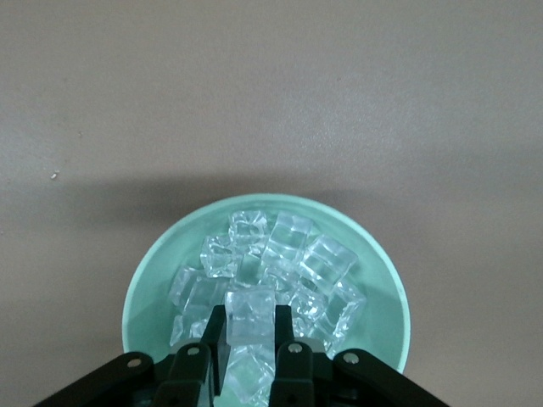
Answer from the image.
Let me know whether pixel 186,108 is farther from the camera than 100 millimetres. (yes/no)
yes
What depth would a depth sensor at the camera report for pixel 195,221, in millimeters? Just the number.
153
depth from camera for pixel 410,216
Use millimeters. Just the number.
196
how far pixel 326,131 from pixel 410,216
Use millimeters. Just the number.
72
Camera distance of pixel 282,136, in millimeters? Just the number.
191
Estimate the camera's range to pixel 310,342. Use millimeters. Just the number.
138
